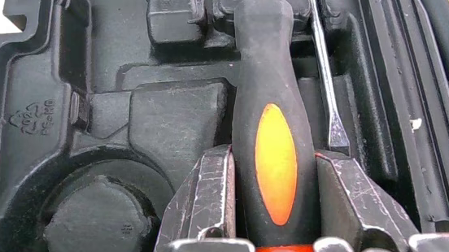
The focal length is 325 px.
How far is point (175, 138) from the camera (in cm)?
10.7
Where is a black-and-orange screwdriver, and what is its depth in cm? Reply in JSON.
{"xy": [274, 159], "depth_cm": 8.4}
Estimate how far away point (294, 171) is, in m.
0.084
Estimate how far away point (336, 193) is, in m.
0.074
